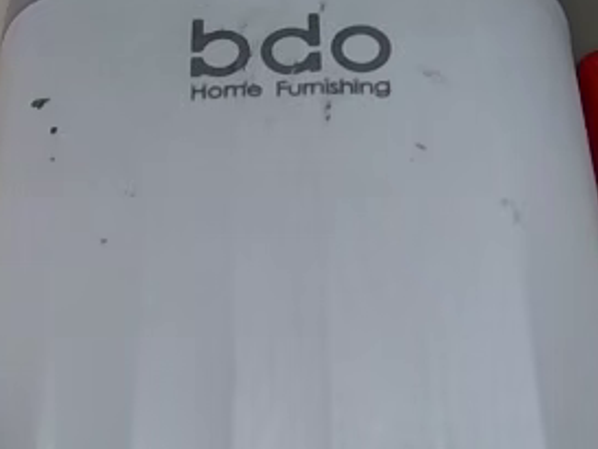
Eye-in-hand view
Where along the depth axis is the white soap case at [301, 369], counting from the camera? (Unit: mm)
67

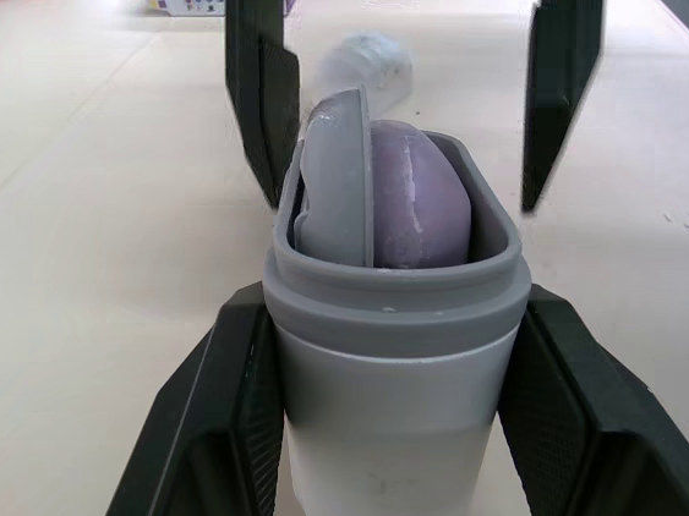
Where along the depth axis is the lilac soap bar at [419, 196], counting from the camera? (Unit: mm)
74

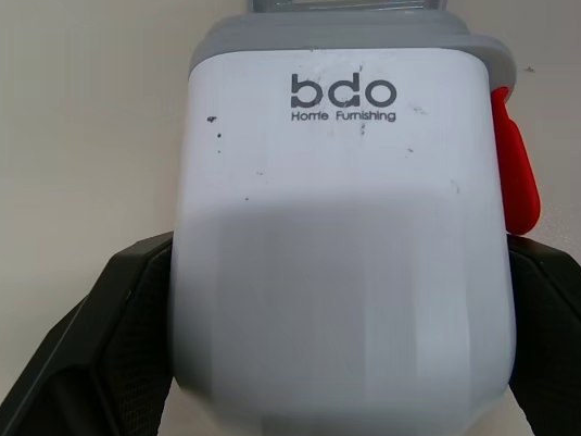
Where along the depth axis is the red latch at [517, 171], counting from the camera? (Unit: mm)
90

